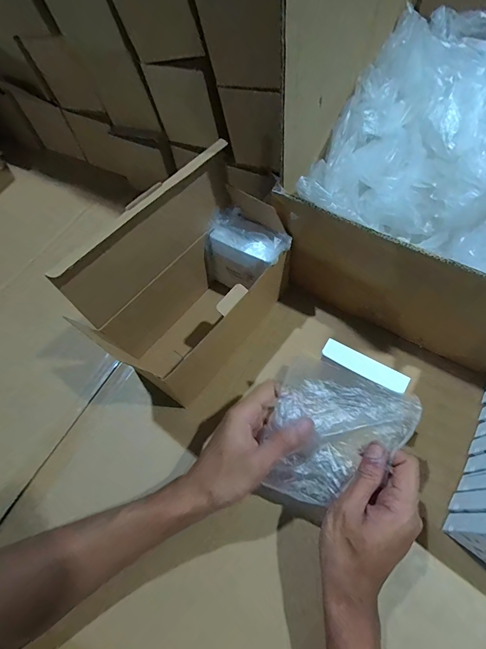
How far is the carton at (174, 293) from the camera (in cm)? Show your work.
Edges: (102, 348), (273, 206)
True size ~ 24.2 cm
Size in pixels = sqrt((273 - 102)**2 + (348 - 206)**2) = 222 px
Focal length ~ 340 px
Distance = focal length * true size / size in pixels = 340 * 24.2 / 222 = 37.1 cm
